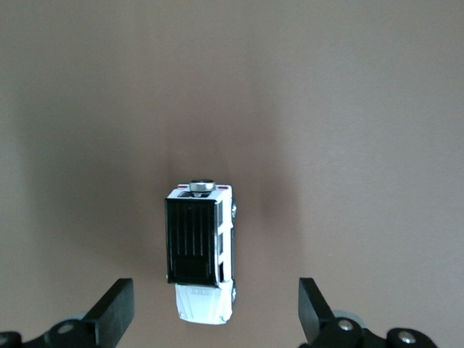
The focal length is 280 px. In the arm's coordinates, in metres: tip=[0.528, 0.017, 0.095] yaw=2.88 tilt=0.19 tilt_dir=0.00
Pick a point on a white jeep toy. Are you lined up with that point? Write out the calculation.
White jeep toy: pixel (199, 251)
Spot straight below the gripper: (242, 229)
Offset right in the picture ≈ -0.027 m
Offset up in the picture ≈ -0.004 m
Picture right, in the arm's axes = (cos(yaw), sin(yaw)) = (cos(2.88), sin(2.88)) = (-0.966, 0.259)
Picture up, in the arm's axes = (-sin(yaw), cos(yaw)) = (-0.259, -0.966)
Move = offset right × picture right + offset up × picture up = -0.027 × (-0.966, 0.259) + (-0.004) × (-0.259, -0.966) = (0.027, -0.003) m
New position = tip + move = (0.528, 0.017) + (0.027, -0.003) = (0.555, 0.014) m
Distance to move = √(0.027² + (-0.003)²) = 0.027 m
Lined up (within 0.02 m)? 0.027 ≥ 0.02, so no
